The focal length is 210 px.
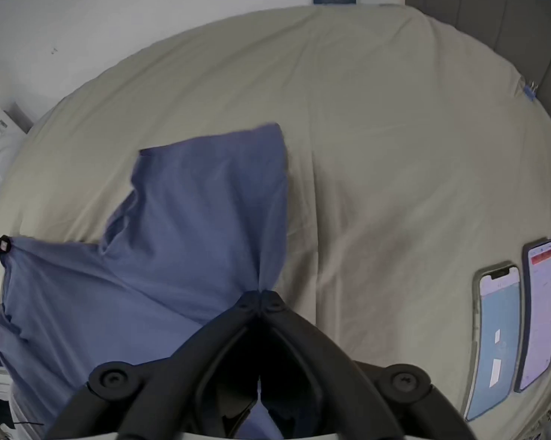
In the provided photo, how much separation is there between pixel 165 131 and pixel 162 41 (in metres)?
0.596

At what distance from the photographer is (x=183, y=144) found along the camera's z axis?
0.699ft

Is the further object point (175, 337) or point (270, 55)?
point (270, 55)

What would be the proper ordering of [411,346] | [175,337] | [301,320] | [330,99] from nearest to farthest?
[301,320] < [411,346] < [175,337] < [330,99]

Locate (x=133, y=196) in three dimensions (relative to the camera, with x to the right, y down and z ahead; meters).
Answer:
(-0.154, -0.023, 0.195)

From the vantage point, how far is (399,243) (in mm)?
154

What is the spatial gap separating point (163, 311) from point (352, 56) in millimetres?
406

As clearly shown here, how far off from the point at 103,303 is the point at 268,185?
215 millimetres

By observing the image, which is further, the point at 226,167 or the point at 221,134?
the point at 221,134

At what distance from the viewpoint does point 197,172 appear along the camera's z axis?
0.193 m

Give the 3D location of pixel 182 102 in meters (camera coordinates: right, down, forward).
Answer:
(-0.135, -0.171, 0.258)

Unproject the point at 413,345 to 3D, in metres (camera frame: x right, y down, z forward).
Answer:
(0.109, 0.099, 0.125)

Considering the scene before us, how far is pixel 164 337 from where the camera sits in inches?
5.88

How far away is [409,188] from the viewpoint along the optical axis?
0.549 feet

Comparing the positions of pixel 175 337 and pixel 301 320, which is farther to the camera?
pixel 175 337

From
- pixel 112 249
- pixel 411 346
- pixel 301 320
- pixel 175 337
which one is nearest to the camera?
pixel 301 320

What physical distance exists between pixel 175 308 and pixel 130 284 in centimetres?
5.7

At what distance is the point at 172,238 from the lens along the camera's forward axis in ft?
0.573

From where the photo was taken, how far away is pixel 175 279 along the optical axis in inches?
6.40

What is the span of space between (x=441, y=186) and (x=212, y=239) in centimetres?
21.5

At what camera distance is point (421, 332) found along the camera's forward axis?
12.7cm

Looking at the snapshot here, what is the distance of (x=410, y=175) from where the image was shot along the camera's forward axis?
171mm

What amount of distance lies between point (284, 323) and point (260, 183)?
128 millimetres
